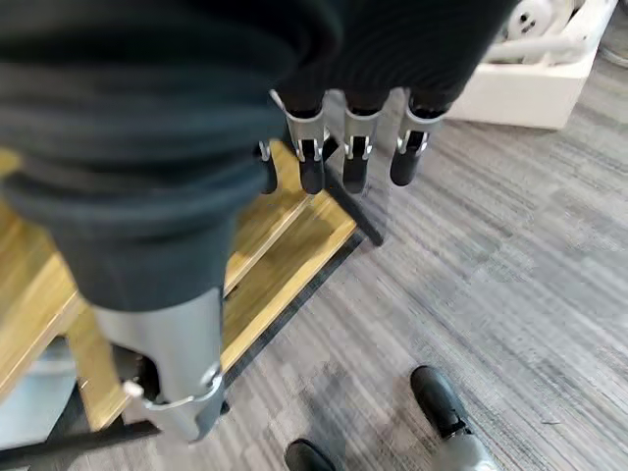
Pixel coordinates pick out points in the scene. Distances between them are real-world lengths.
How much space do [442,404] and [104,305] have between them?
580mm

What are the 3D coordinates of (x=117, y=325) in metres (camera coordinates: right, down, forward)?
(-0.045, 0.019, 0.076)

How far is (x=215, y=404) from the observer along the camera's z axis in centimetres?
12.1

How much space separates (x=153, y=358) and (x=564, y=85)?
68.8cm

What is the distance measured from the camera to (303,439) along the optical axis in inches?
24.26

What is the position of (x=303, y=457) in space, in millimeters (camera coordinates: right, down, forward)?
(6, 390, 575)

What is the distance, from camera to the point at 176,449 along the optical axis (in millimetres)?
727

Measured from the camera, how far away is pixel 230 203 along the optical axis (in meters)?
0.06

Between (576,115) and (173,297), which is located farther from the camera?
(576,115)

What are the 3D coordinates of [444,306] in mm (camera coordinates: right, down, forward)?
(275, 111, 591)

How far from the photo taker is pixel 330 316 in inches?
26.45

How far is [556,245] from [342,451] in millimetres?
544

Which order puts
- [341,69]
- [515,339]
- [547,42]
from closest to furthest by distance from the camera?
1. [341,69]
2. [547,42]
3. [515,339]

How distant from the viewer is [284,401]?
2.160ft

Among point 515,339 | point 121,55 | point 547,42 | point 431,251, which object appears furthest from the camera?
point 431,251

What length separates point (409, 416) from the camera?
56.2 centimetres

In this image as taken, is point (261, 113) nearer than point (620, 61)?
Yes

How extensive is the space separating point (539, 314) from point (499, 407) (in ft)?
0.56

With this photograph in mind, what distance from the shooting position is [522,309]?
0.54 meters

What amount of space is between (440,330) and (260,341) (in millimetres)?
386

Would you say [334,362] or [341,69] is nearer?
[341,69]

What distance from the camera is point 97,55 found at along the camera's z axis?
4.1cm

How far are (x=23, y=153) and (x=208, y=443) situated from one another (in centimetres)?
80.9
